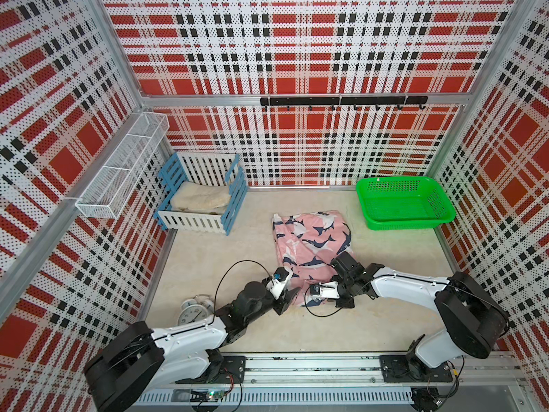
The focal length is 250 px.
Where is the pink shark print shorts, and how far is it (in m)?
(307, 244), 1.032 m
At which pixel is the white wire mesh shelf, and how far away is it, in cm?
(108, 191), 70.5 cm
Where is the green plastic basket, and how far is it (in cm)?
(395, 203), 118.3 cm
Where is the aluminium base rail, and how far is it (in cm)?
(250, 382), 73.1 cm
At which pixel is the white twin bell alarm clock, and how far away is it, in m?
(196, 309), 0.832 m
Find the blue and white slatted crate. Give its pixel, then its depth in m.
(201, 190), 1.175 m
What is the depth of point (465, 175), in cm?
97.8
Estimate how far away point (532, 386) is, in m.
0.718
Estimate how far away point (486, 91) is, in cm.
87.1
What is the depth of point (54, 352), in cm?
59.6
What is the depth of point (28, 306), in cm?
54.2
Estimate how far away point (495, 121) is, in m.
0.832
